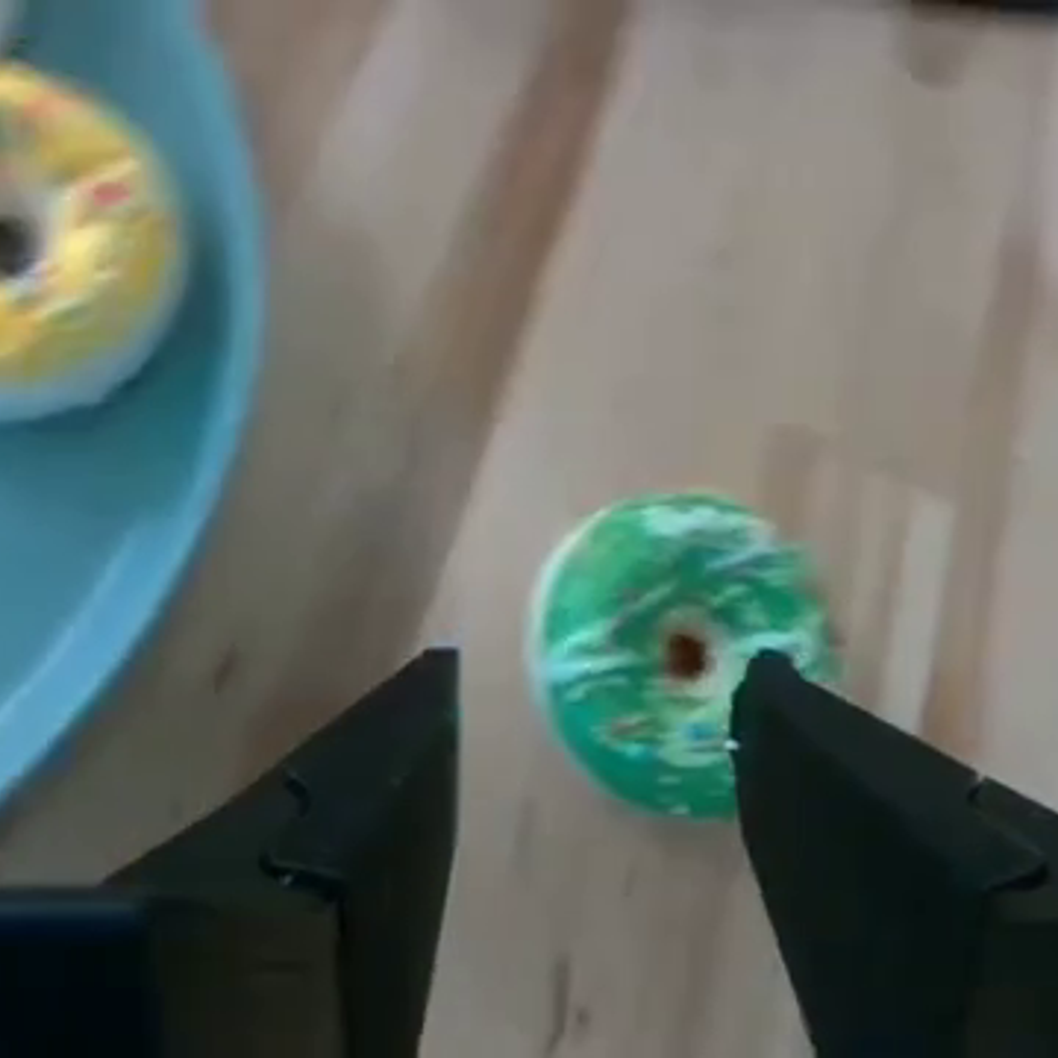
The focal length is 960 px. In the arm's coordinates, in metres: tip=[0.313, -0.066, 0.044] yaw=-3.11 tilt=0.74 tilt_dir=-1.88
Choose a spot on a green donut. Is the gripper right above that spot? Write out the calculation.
Green donut: at (680, 648)
Spot straight below the gripper: (548, 731)
Offset right in the image ≈ 0.019 m
Offset up in the image ≈ 0.012 m
Image right, in the arm's axes = (cos(yaw), sin(yaw)) = (cos(-3.11), sin(-3.11)) = (-1.000, -0.032)
Image up, in the arm's axes = (-sin(yaw), cos(yaw)) = (0.032, -1.000)
Move = offset right × image right + offset up × image up = 0.019 × (-1.000, -0.032) + 0.012 × (0.032, -1.000) = (-0.019, -0.013) m
Goal = tip + move = (0.313, -0.066) + (-0.019, -0.013) = (0.294, -0.079) m
Distance to move = √((-0.019)² + (-0.013)²) = 0.023 m
Lined up (within 0.02 m)? 0.023 ≥ 0.02, so no
